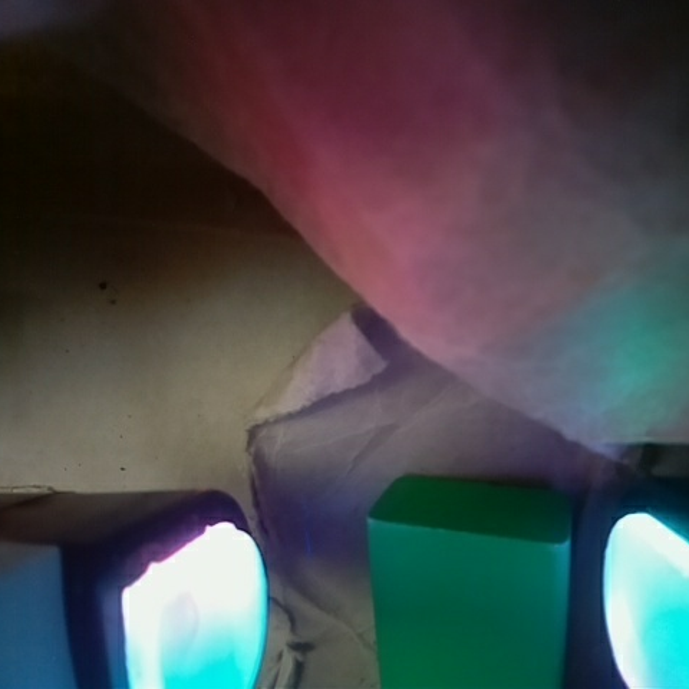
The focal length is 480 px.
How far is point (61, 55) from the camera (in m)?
0.094
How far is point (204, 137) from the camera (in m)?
0.095
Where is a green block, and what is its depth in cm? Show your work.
Pixel: (470, 559)
Edge pixels: (372, 582), (567, 582)
Size in pixels = 567 - 372 = 195 px
Real size ≈ 2.9 cm
Depth = focal length * real size / size in pixels = 480 * 2.9 / 195 = 7.1 cm
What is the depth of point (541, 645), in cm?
6.8
